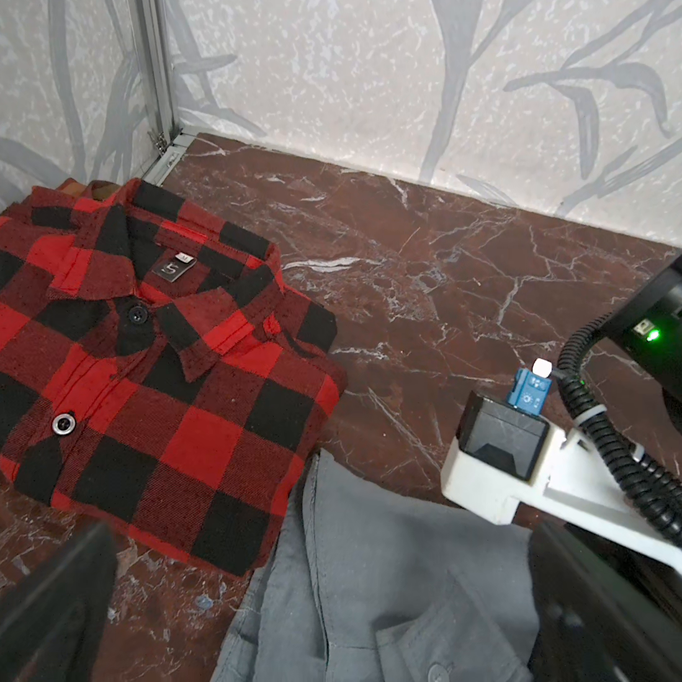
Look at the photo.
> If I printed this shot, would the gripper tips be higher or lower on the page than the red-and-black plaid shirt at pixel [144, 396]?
The gripper tips are lower in the shot.
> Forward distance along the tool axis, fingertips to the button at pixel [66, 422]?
138 millimetres or so.
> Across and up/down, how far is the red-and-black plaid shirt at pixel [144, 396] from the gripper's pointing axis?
The gripper should go 114 millimetres left and 83 millimetres down.
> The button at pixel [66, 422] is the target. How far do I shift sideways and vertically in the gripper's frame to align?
In the gripper's frame, pointing the fingers straight at the button at pixel [66, 422] calls for a shift of 153 millimetres left and 84 millimetres down.
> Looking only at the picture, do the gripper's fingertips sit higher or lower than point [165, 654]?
The gripper's fingertips are higher in the picture.
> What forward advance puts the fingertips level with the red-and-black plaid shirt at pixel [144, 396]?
Approx. 161 millimetres.
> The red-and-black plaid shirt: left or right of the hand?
My answer: left.
